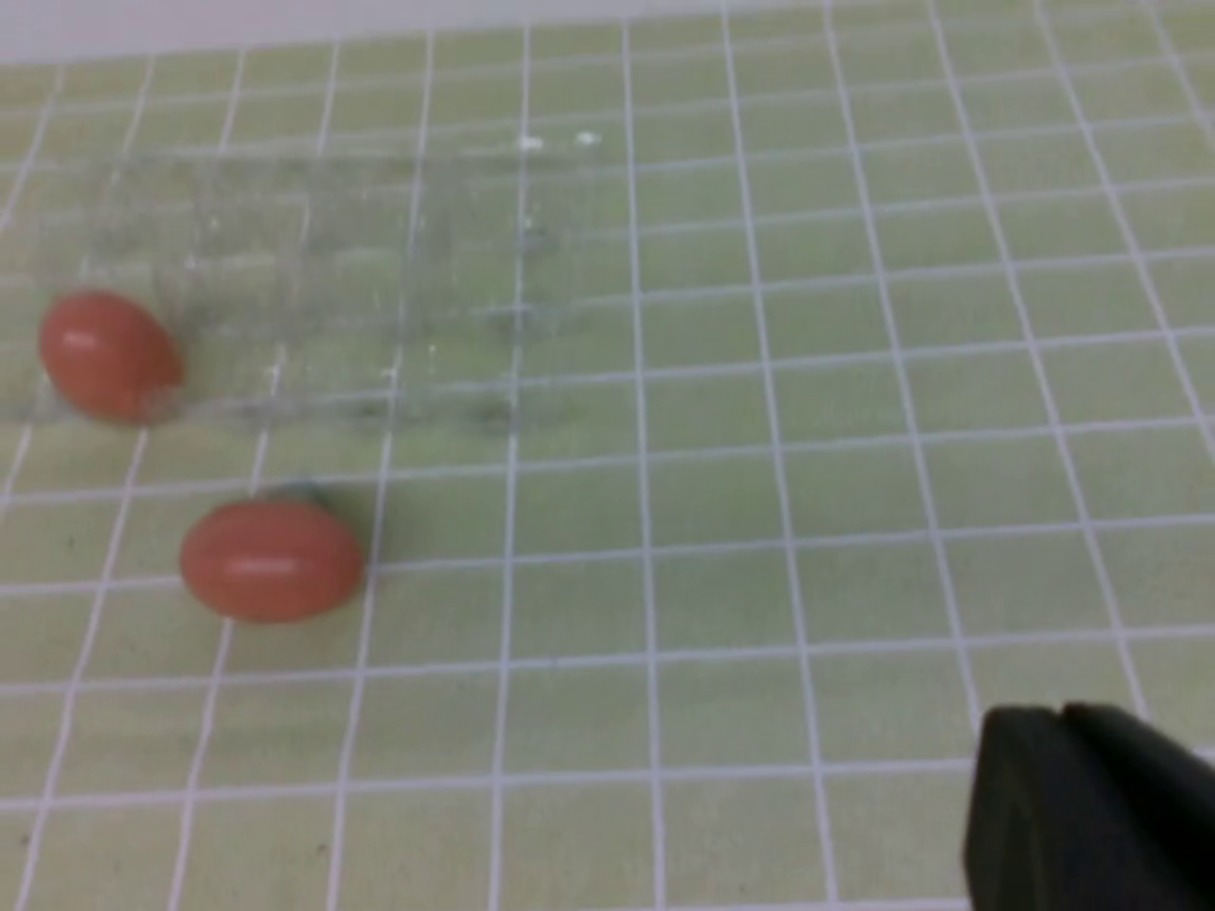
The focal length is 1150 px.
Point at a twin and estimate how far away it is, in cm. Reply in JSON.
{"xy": [107, 353], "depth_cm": 42.2}
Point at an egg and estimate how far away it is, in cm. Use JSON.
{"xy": [272, 558], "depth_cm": 36.1}
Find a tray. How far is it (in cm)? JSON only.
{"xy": [382, 266], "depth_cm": 48.4}
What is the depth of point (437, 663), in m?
0.38
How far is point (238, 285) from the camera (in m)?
0.48
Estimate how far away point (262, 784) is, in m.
0.36
